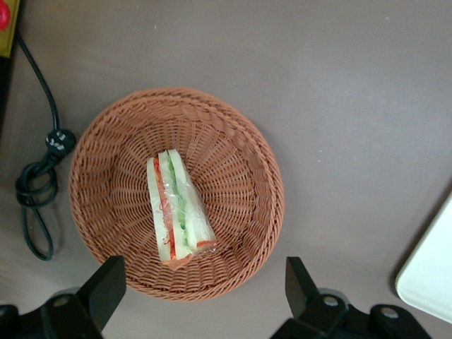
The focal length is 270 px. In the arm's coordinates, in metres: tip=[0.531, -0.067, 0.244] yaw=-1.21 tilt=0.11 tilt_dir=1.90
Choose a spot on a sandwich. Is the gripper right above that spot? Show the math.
Sandwich: at (177, 209)
Spot straight below the gripper: (236, 184)
Gap right in the image ≈ -0.063 m
Gap up in the image ≈ -0.015 m
Image right, in the arm's axes = (cos(yaw), sin(yaw)) = (cos(-1.21), sin(-1.21)) = (0.353, -0.936)
Image up, in the arm's axes = (-sin(yaw), cos(yaw)) = (0.936, 0.353)
Move = gap right × image right + gap up × image up = -0.063 × (0.353, -0.936) + (-0.015) × (0.936, 0.353) = (-0.036, 0.054) m
New position = tip + move = (0.531, -0.067) + (-0.036, 0.054) = (0.495, -0.013) m
Length of the move = √((-0.036)² + 0.054²) = 0.065 m
Lined up (within 0.02 m)? 0.065 ≥ 0.02, so no
